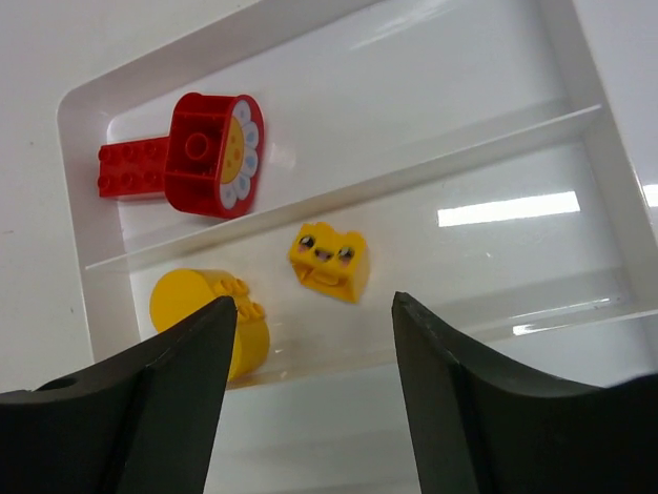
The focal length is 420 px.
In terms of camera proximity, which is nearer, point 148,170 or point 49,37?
point 148,170

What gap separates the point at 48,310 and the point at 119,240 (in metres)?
0.077

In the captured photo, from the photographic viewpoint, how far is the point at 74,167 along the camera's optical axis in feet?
0.779

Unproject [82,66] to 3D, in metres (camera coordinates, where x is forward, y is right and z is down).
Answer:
(0.281, -0.168, -0.123)

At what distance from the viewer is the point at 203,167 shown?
200mm

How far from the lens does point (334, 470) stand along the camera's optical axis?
0.693 feet

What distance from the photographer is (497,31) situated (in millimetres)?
202

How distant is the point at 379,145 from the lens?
215mm

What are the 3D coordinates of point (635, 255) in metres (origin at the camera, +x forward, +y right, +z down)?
(0.176, 0.131, 0.004)

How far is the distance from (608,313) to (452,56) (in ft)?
0.464

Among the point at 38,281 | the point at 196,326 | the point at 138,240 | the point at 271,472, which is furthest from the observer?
the point at 38,281

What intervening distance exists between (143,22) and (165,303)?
0.618 ft

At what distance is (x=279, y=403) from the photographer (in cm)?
22.2

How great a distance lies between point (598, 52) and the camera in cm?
19.2

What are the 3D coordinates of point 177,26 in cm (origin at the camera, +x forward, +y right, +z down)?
(26.1, -9.6, -13.9)

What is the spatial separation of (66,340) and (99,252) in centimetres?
7.6

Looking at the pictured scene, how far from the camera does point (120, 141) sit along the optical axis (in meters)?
0.265

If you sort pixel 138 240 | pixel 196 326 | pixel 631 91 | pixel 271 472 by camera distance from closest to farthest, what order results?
pixel 196 326
pixel 631 91
pixel 271 472
pixel 138 240

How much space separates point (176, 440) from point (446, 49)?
0.206 metres

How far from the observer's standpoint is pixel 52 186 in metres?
0.282

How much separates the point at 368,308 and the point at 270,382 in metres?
0.067

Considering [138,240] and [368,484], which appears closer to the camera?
[368,484]

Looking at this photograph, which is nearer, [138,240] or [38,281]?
[138,240]
